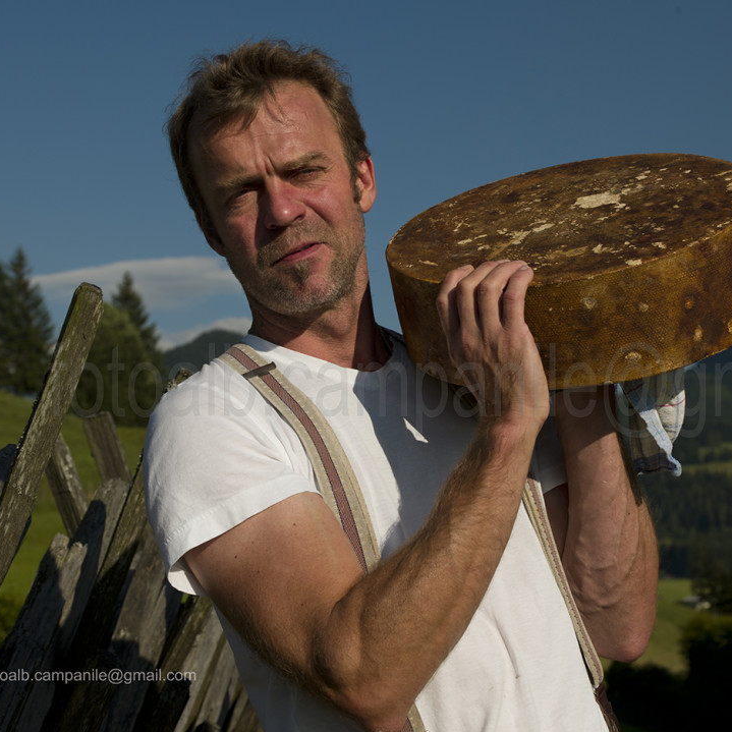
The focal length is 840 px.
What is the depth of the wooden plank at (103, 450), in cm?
376.8
